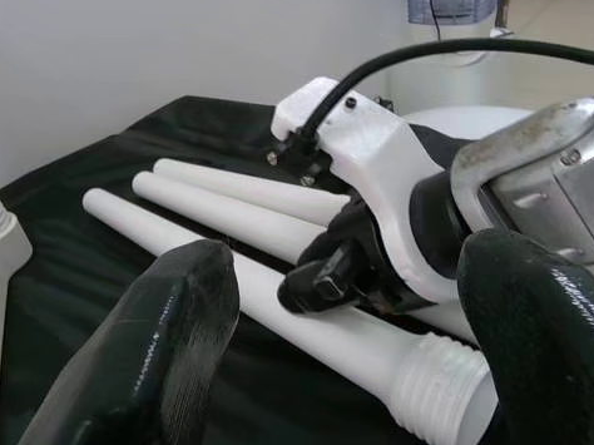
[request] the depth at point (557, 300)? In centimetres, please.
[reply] 6.8
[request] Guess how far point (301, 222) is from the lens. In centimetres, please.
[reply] 34.4
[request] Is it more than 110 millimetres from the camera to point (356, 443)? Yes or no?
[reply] yes
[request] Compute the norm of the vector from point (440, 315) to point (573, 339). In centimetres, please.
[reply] 20.5
